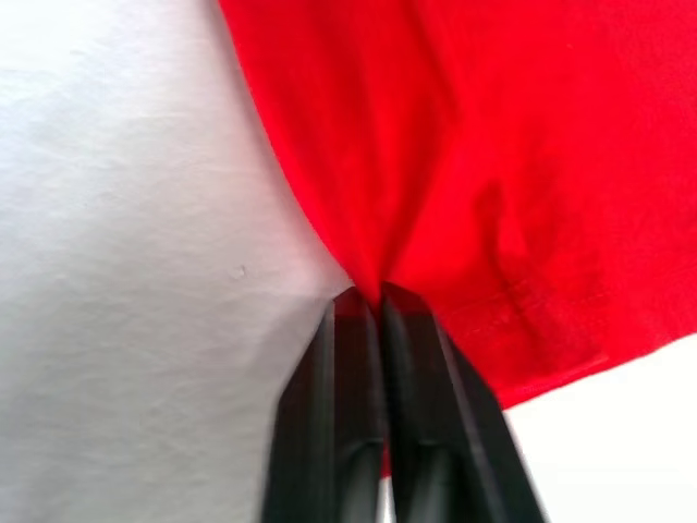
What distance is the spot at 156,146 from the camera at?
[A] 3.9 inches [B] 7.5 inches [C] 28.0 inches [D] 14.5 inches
[A] 3.9 inches
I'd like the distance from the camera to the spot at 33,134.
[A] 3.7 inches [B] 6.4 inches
[A] 3.7 inches
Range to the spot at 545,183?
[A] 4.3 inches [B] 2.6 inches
[A] 4.3 inches
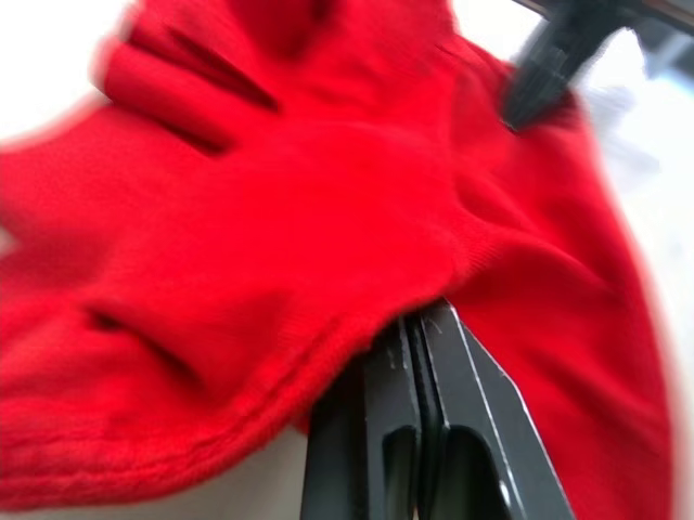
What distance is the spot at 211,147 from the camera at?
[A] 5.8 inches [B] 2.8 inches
[A] 5.8 inches
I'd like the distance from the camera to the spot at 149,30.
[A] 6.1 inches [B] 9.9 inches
[A] 6.1 inches
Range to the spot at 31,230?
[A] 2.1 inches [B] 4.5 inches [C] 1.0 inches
[B] 4.5 inches
